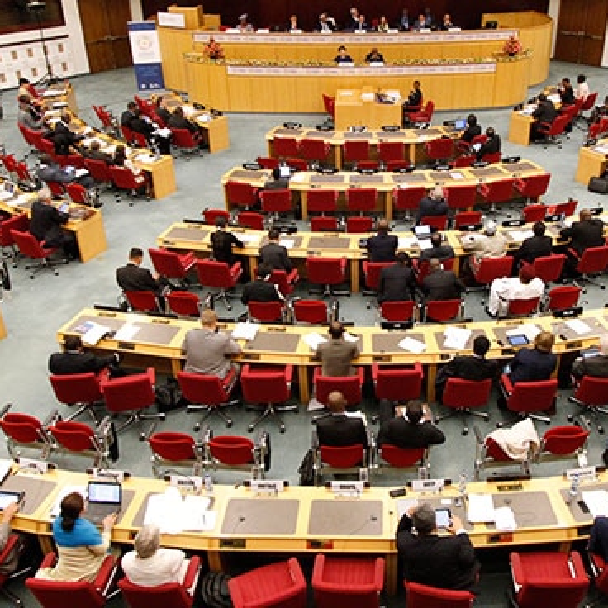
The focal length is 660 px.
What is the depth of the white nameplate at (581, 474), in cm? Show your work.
Opposite edges: (565, 477), (597, 473)
Actual size ≈ 35.4 cm
Apparent size = √((597 − 565)² + (477 − 473)²) = 32 px
Depth = focal length × actual size ÷ apparent size = 660 × 35.4 ÷ 32 = 730.1 cm
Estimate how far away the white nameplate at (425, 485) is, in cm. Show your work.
Opposite edges: (410, 484), (444, 485)
Actual size ≈ 37.0 cm
Apparent size = √((444 − 410)² + (485 − 484)²) = 34 px
Depth = focal length × actual size ÷ apparent size = 660 × 37.0 ÷ 34 = 718.2 cm
